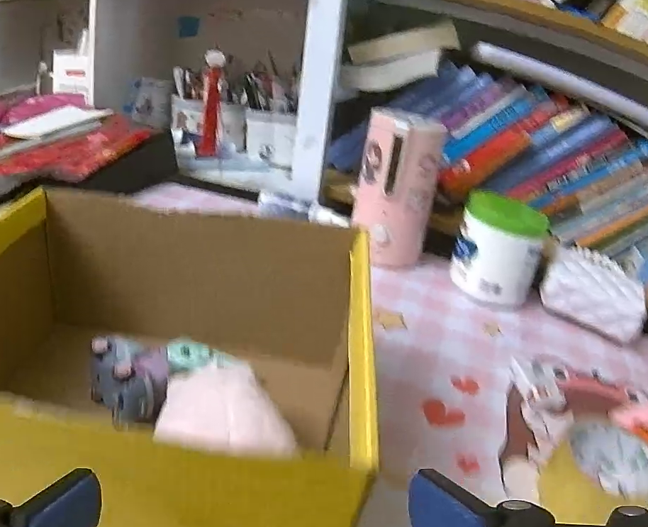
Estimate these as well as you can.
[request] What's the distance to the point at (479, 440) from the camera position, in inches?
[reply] About 14.1in.
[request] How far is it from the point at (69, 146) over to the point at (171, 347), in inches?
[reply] roughly 16.5in
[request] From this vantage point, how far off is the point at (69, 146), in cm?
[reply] Somewhere near 63.9cm.
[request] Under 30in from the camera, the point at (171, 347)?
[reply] yes
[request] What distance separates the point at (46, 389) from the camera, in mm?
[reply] About 324mm from the camera.
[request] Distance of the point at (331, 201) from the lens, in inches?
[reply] It's about 27.5in away.
